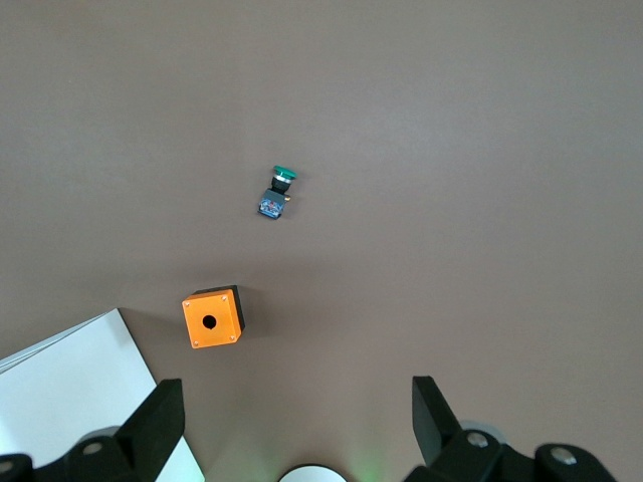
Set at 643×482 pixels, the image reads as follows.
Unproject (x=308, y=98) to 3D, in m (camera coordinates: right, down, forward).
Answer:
(-0.023, -0.225, 0.608)

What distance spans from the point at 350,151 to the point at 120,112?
373 mm

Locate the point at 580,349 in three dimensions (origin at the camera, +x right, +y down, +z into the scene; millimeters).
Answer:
(437, 183, 657)

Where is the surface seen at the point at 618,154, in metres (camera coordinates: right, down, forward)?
(0.466, -0.140, 0.609)

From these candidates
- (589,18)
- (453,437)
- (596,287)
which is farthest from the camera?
(596,287)

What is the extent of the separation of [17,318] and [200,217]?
1.222 ft

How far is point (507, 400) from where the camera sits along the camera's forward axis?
67.2cm

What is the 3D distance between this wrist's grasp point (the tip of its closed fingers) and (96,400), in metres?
0.495

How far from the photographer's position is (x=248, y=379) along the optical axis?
2.220ft

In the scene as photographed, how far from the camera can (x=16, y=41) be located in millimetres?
605

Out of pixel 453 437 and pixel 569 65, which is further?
pixel 569 65

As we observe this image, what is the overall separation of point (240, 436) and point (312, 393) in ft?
0.512

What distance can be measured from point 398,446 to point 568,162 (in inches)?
22.03

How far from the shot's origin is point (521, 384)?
66.8 cm

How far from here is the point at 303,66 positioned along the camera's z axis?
60.1 cm

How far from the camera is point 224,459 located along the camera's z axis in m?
0.700

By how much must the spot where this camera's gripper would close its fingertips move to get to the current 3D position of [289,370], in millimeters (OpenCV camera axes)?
(-48, 161, 509)

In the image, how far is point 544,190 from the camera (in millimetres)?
620

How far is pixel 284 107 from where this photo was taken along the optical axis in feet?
2.005

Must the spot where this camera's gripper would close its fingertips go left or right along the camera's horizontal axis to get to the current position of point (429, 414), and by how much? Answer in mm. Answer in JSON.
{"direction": "right", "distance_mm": 44}

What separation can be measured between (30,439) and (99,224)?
0.339 meters

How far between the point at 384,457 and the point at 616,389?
419 mm

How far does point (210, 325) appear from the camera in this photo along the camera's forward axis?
60.5 centimetres

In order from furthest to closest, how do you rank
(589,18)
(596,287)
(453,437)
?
(596,287) → (589,18) → (453,437)

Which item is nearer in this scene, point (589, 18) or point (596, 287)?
point (589, 18)

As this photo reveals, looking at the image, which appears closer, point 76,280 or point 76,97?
point 76,97

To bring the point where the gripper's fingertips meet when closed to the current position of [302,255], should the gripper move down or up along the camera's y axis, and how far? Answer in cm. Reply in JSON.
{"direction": "up", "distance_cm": 3.8}
